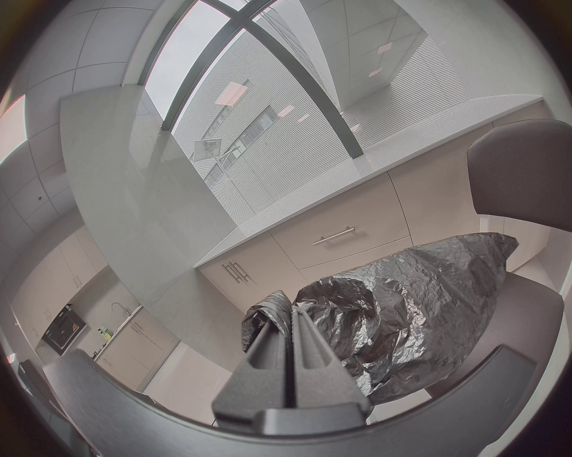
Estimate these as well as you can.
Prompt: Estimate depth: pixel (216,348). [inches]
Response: 35.0 inches

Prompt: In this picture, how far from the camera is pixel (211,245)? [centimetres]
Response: 119.7 centimetres

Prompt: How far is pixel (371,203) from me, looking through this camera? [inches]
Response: 15.9 inches

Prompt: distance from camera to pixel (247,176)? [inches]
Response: 44.1 inches

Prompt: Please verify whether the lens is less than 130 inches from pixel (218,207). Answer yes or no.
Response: yes

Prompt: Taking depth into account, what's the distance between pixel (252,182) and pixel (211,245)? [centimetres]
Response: 60.4 centimetres

